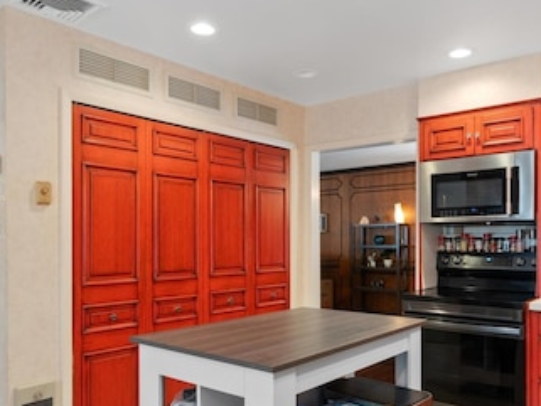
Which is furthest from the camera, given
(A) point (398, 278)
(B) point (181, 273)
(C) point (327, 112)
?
(A) point (398, 278)

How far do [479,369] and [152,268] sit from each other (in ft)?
7.41

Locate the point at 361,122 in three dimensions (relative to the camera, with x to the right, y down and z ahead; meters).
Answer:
(0.80, -0.69, 4.40)

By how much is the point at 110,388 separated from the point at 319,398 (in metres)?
1.58

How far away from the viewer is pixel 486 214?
339 cm

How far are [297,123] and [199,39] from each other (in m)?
1.62

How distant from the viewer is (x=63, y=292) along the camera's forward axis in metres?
3.01

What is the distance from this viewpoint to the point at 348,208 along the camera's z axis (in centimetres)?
814

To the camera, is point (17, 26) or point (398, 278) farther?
point (398, 278)

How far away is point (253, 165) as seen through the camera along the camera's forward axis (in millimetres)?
4293

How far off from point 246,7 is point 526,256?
97.3 inches

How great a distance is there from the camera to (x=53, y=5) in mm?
2886

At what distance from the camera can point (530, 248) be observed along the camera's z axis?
3.43 m

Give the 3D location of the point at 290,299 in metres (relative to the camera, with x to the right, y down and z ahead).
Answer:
(0.20, 0.88, 4.55)

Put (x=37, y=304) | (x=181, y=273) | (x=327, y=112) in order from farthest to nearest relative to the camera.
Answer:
1. (x=327, y=112)
2. (x=181, y=273)
3. (x=37, y=304)

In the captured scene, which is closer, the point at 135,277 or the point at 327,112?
the point at 135,277

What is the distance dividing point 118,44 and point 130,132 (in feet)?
1.82

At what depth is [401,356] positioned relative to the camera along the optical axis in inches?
92.3

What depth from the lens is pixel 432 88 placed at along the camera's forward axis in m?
3.81

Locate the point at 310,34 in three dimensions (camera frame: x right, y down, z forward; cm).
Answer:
(26, -102, 319)

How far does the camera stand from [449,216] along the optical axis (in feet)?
11.8

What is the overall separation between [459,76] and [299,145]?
1594 millimetres
